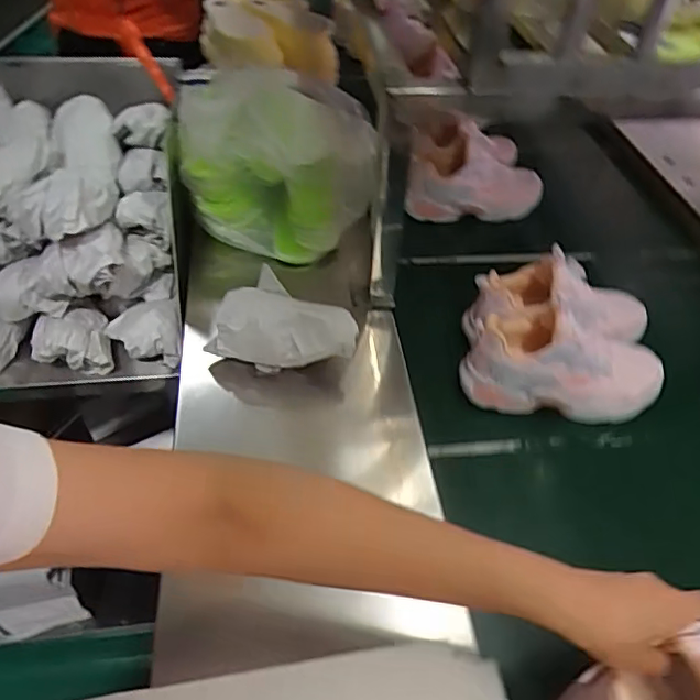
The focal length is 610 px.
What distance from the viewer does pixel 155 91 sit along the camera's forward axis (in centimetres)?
84.3

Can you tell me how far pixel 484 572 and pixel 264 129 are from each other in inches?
21.83

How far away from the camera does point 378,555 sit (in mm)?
384

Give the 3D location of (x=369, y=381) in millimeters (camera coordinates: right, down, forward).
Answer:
(28, 45, 880)

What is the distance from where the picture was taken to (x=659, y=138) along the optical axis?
99.0cm

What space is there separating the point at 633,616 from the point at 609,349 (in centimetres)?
34.3

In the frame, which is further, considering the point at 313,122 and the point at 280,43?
the point at 280,43

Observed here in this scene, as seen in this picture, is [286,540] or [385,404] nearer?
[286,540]

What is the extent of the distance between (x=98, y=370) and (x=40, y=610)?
0.639 meters

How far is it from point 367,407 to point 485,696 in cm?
55.2

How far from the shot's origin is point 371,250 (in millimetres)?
822

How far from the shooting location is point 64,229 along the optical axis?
1.990 feet

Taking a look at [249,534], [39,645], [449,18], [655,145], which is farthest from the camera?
[39,645]

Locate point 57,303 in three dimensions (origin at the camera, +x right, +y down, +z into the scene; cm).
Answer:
(-31.4, -5.0, 65.9)

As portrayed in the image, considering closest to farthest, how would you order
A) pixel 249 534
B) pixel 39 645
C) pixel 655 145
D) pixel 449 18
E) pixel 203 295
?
pixel 249 534 < pixel 449 18 < pixel 203 295 < pixel 655 145 < pixel 39 645

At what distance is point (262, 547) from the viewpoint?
1.219 ft

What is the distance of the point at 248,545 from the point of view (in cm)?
36.8

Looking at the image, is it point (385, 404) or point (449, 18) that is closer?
point (449, 18)

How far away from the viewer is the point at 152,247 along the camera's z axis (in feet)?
2.332

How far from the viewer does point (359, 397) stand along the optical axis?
2.974 feet

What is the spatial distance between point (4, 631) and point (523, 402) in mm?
996

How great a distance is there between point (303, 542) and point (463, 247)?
2.186ft

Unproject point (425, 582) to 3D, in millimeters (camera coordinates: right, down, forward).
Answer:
(48, 149, 393)
